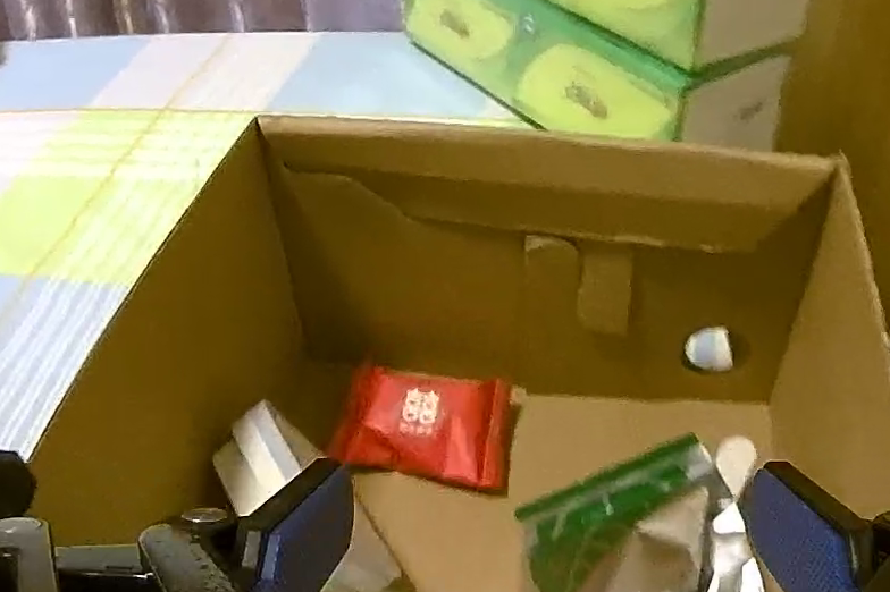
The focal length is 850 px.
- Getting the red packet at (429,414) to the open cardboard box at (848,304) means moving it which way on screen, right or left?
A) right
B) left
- A
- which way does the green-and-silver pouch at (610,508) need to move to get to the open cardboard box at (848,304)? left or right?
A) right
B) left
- A
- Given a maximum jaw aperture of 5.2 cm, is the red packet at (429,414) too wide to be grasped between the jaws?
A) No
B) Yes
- A
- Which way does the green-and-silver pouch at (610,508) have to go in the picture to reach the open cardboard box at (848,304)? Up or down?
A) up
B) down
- A
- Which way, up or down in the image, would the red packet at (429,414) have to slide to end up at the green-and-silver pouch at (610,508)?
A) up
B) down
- B
